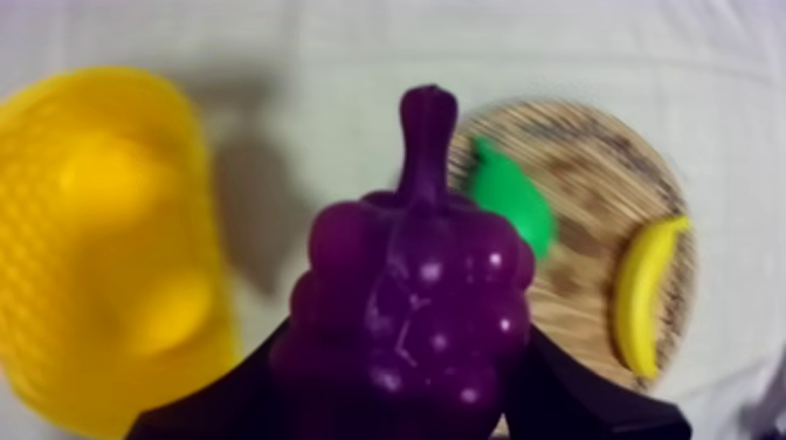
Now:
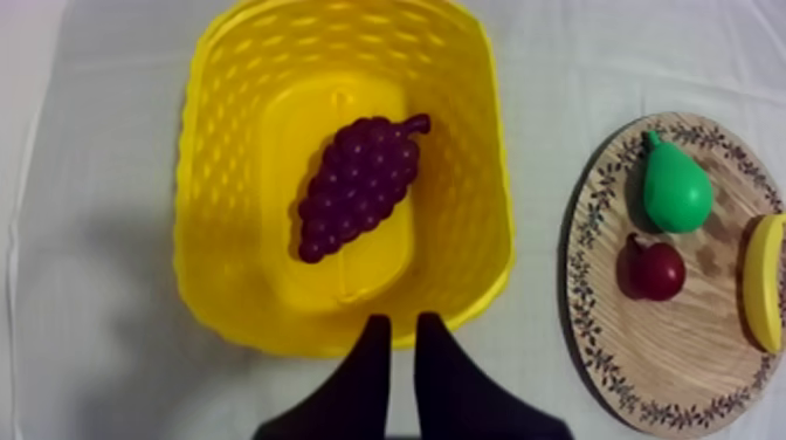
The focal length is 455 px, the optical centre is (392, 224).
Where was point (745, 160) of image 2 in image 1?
[630, 152]
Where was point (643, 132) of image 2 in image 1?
[473, 140]
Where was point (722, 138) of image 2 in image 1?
[597, 129]
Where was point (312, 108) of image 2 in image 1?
[102, 167]
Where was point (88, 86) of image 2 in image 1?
out of view
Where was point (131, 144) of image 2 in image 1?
out of view
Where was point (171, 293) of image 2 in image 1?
hidden
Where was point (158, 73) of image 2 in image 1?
out of view
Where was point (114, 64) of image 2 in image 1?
out of view
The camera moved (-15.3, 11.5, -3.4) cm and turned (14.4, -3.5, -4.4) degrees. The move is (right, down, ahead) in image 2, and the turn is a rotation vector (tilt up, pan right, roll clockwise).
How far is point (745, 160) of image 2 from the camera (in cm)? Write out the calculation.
Same point in image 1: (630, 152)
Lens distortion: too large to triangulate
Estimated depth ≈ 38.6 cm
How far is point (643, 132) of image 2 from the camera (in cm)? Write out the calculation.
Same point in image 1: (473, 140)
Lens distortion: too large to triangulate
Estimated depth ≈ 38.0 cm
